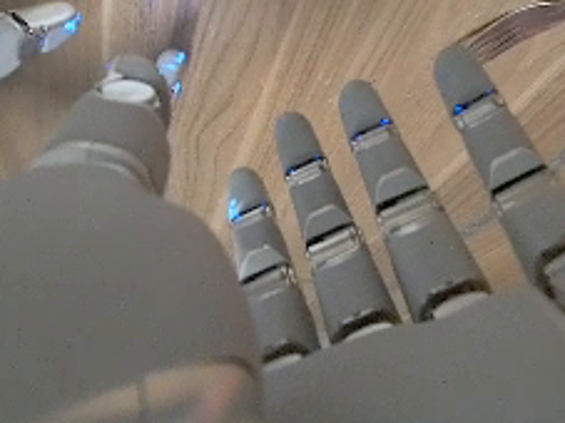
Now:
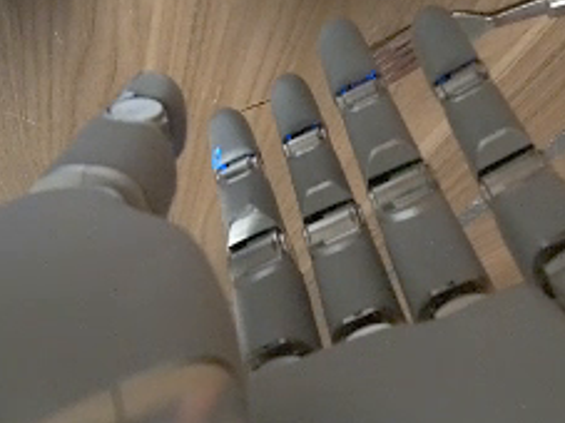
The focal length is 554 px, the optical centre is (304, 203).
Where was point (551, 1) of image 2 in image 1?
out of view
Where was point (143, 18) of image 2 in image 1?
[287, 11]
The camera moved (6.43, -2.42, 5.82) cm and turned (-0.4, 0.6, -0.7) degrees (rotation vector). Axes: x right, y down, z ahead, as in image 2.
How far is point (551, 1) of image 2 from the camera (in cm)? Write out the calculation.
Same point in image 1: out of view, so can't triangulate
Estimated depth: about 24.4 cm
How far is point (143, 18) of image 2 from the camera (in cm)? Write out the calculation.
Same point in image 1: (287, 11)
Lens distortion: small, but non-square pixels can throw off triangulation
Estimated depth: about 26.2 cm
